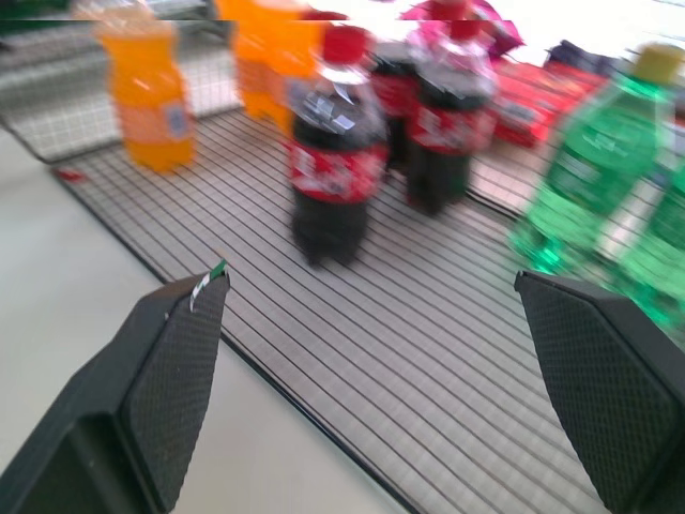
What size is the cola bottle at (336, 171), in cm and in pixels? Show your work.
True size ≈ 15.2 cm
Edge pixels: (336, 26), (336, 259)
Size in pixels = 259 − 26 = 233 px
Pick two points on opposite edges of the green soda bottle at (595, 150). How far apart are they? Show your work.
True size ≈ 5.3 cm
Edge pixels: (566, 129), (637, 180)
Size in pixels = √((637 − 566)² + (180 − 129)²) = 87 px
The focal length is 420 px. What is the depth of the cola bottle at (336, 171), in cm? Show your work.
Distance = focal length × true size ÷ size in pixels = 420 × 15.2 ÷ 233 = 27.4 cm
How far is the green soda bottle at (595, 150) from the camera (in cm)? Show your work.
Distance = focal length × true size ÷ size in pixels = 420 × 5.3 ÷ 87 = 25.6 cm
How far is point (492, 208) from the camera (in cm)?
39.0
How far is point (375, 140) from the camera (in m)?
0.27
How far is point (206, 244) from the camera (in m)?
0.34
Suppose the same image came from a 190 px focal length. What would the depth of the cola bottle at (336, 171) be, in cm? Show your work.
Distance = focal length × true size ÷ size in pixels = 190 × 15.2 ÷ 233 = 12.4 cm
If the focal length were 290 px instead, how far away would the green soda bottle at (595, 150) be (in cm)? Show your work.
Distance = focal length × true size ÷ size in pixels = 290 × 5.3 ÷ 87 = 17.7 cm
